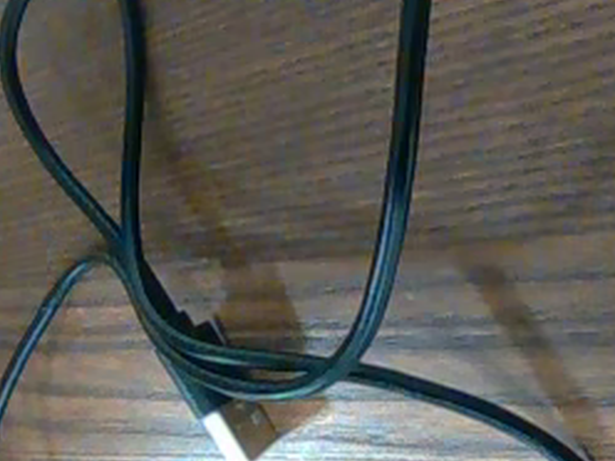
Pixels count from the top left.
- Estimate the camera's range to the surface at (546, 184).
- 122 millimetres.
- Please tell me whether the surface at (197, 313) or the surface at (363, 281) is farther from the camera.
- The surface at (197, 313).
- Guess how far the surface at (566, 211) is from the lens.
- 120 millimetres.
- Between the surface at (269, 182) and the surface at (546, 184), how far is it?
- 55 millimetres.
